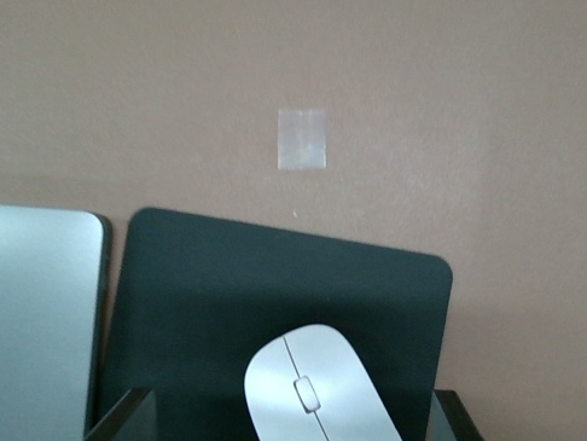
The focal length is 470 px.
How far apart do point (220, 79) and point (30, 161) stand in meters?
0.105

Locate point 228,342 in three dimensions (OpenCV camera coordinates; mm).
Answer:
(-31, 60, 232)

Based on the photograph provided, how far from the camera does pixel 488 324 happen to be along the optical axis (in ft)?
0.734

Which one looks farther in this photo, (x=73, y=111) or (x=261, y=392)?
(x=73, y=111)

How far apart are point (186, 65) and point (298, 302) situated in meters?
0.132

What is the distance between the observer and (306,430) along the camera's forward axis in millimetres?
208

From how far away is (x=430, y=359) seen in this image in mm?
225

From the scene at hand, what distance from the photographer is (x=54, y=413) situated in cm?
22.7

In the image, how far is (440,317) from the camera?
0.225 m

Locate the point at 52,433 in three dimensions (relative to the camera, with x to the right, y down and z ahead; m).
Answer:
(-0.114, 0.101, 0.227)

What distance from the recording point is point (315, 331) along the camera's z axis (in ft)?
0.732

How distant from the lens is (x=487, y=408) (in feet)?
0.730

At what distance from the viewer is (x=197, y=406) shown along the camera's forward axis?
232 millimetres

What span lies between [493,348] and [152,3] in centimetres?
24.4

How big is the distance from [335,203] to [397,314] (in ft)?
0.206

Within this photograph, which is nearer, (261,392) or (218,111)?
(261,392)

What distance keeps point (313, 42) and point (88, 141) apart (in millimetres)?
124

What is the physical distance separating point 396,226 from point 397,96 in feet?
0.214

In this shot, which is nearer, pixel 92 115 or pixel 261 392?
pixel 261 392

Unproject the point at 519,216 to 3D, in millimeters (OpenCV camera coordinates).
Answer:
(112, -2, 224)

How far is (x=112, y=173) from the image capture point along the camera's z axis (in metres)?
0.241
